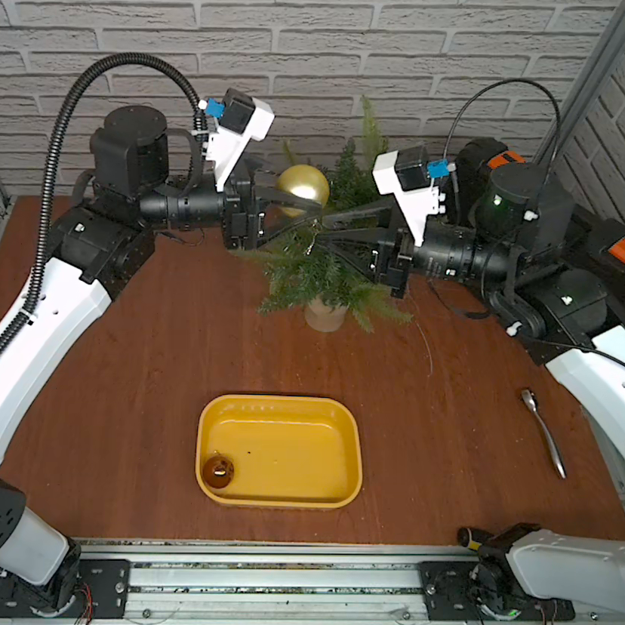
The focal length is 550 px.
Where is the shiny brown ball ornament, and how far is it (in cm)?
(218, 471), 82.2 cm
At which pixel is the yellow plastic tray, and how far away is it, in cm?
(284, 452), 87.8 cm
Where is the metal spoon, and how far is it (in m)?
(561, 469), 0.853 m
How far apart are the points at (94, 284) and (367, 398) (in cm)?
61.7
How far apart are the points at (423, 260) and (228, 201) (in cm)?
20.4
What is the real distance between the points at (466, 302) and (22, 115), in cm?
95.4
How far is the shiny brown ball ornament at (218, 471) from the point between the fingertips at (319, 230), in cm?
43.2
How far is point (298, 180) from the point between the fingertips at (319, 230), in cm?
6.3
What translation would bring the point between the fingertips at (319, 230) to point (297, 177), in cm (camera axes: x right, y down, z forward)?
-2.7, -5.5, -2.4
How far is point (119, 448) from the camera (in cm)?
87.6
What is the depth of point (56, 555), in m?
0.64
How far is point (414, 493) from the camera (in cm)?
84.8
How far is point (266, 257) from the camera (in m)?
0.89
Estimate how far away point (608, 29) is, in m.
0.95
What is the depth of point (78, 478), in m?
0.85
